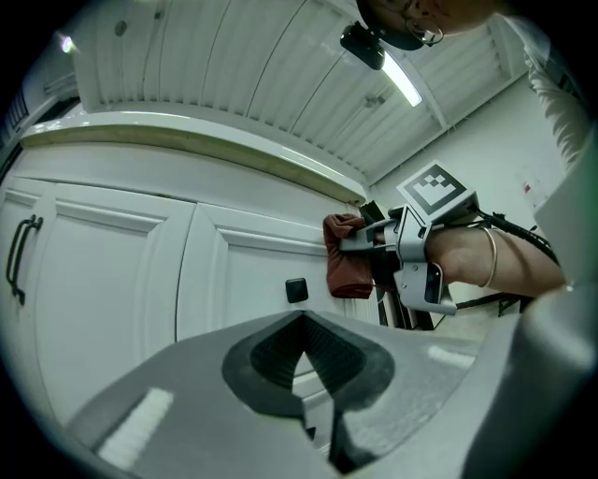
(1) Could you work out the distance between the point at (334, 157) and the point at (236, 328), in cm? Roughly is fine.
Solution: About 283 cm apart.
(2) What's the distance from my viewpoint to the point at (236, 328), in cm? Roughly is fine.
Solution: The camera is 7 cm from the point at (236, 328).
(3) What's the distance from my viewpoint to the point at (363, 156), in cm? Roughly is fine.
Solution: Approximately 226 cm.
